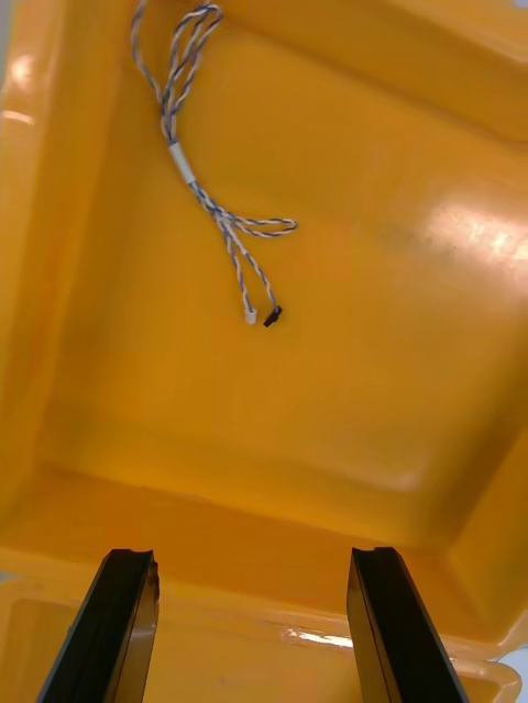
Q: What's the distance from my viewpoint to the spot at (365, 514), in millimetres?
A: Depth: 308 millimetres.
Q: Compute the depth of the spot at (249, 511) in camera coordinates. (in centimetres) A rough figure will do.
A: Close to 30 centimetres.
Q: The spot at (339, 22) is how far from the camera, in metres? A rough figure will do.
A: The camera is 0.19 metres from the spot at (339, 22).
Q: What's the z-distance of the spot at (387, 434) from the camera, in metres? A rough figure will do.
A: 0.29 metres or so.
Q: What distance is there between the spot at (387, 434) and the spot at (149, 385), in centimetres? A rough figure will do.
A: roughly 16 centimetres
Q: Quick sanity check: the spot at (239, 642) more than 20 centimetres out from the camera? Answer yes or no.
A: Yes
